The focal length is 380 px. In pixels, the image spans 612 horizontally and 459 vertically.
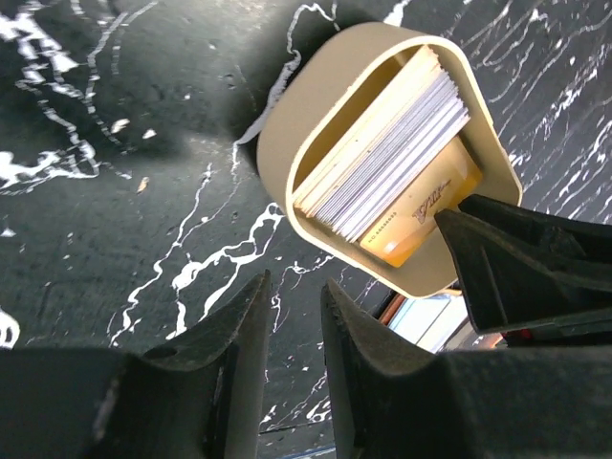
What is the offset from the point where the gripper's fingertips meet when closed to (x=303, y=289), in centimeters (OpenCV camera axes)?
(0.5, 2.2, 12.0)

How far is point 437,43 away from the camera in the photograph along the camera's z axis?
0.14m

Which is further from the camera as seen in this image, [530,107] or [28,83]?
[530,107]

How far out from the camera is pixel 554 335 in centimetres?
20.2

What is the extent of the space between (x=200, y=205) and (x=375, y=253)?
118mm

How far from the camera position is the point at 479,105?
170 mm

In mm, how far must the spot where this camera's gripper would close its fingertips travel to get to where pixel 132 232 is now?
86

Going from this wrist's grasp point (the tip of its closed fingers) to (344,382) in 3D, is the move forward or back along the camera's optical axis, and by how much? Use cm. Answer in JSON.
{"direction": "back", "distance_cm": 7.7}

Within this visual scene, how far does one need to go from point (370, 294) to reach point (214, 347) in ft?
0.83

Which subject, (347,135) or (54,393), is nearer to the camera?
(54,393)

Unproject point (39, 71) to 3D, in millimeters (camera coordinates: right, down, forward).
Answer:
(-89, -55, 127)

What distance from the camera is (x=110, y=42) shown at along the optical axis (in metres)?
0.13

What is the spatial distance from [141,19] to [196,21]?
0.065 feet

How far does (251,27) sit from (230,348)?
12.9 centimetres

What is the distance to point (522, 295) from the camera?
0.21m

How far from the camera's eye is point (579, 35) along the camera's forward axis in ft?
0.80

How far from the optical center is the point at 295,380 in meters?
0.35

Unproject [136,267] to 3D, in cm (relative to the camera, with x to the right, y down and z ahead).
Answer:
(-8.4, 1.8, 19.3)

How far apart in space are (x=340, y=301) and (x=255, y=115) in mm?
103

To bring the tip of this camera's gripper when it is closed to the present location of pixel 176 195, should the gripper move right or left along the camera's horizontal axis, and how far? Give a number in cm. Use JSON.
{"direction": "left", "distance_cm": 5.7}

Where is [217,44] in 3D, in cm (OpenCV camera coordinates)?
(-3.2, -7.4, 14.8)

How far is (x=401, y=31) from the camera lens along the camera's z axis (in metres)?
0.15

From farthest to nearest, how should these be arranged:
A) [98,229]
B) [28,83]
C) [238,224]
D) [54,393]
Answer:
[238,224] > [98,229] > [28,83] > [54,393]

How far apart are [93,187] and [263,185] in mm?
80

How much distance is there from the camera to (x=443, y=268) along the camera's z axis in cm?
25.9

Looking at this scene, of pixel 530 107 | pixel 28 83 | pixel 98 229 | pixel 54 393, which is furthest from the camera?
pixel 530 107
